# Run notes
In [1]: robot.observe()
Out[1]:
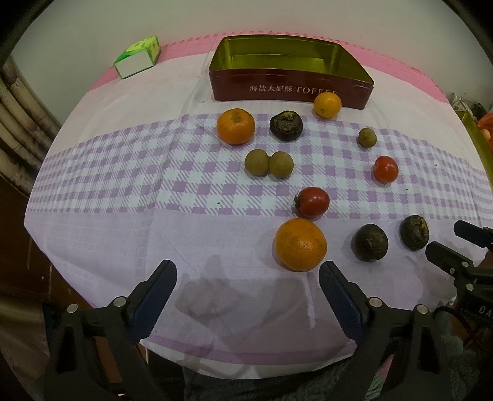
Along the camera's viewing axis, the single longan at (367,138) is 18.1 centimeters out.
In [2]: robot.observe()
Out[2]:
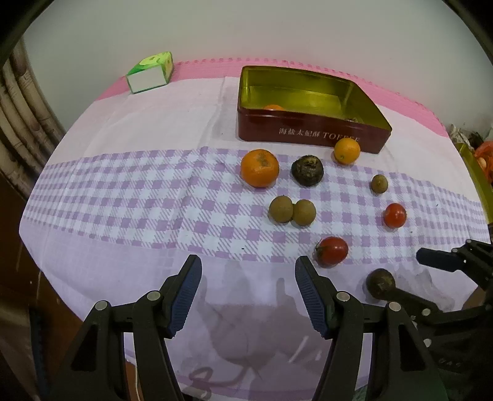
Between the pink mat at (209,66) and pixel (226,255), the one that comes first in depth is pixel (226,255).
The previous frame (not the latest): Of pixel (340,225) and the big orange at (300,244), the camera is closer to the big orange at (300,244).
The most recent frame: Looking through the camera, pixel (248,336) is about 13.7 centimeters away.
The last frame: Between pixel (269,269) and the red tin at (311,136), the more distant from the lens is the red tin at (311,136).
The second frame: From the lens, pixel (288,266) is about 16.9 centimeters away.
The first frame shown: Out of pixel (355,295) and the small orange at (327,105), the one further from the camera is the small orange at (327,105).
